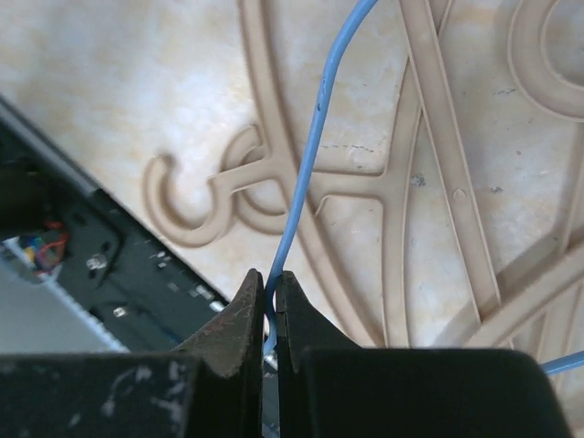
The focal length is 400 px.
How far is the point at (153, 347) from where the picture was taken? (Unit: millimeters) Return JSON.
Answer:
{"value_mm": 348}
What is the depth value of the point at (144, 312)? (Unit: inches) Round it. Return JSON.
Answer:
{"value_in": 14}
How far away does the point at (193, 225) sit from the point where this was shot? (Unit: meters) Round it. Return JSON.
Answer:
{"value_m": 0.31}
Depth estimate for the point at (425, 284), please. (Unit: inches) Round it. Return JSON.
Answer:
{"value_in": 10}
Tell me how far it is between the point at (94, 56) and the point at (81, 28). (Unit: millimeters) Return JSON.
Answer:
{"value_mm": 22}
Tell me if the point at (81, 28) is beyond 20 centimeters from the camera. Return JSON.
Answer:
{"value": true}
